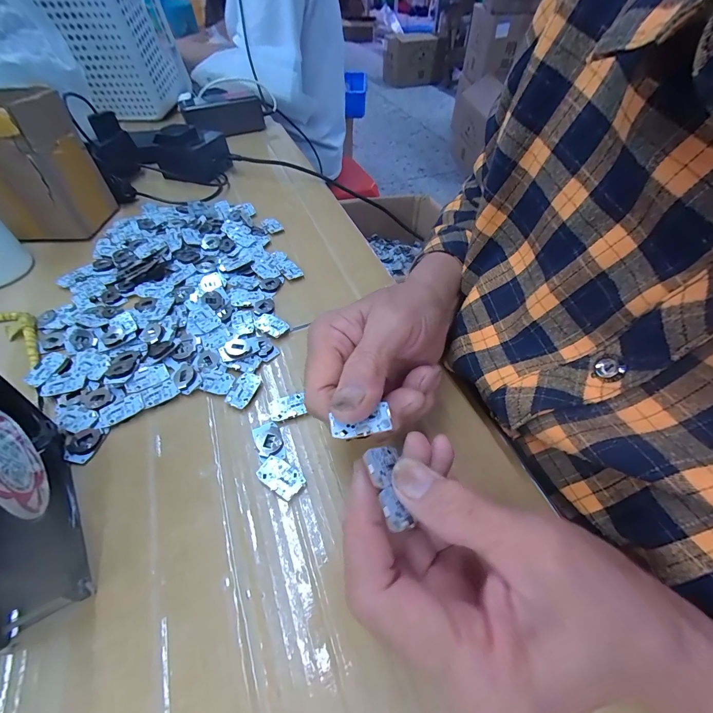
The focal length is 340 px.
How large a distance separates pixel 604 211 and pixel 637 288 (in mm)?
45

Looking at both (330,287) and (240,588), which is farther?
(330,287)

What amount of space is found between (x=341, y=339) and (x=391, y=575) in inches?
4.54

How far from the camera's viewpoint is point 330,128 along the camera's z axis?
0.921 metres

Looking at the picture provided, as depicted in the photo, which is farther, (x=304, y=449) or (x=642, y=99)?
(x=304, y=449)

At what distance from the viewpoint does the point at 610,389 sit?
176 millimetres

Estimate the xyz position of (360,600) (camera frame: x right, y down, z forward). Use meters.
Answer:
(0.002, 0.084, 0.116)

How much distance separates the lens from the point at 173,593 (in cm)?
18.0

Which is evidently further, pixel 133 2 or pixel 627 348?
pixel 133 2

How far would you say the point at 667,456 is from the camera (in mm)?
145

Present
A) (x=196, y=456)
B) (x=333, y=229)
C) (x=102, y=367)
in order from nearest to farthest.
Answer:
(x=196, y=456)
(x=102, y=367)
(x=333, y=229)

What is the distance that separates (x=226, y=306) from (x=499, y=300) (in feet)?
0.753

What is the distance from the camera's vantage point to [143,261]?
0.334 metres

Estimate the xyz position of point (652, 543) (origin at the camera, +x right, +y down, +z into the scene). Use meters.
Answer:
(0.140, 0.088, 0.159)

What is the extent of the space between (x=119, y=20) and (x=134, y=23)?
3.6cm

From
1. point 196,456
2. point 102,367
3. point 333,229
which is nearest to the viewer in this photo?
point 196,456

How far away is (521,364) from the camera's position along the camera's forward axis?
0.668 ft

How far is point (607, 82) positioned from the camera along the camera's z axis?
0.167 metres

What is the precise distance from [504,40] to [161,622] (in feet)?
9.050

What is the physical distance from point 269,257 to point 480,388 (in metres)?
0.251

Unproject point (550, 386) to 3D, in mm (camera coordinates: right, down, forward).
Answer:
(108, 16, 187)

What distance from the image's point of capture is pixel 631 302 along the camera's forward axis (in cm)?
16.4

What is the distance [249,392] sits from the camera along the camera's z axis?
0.254m
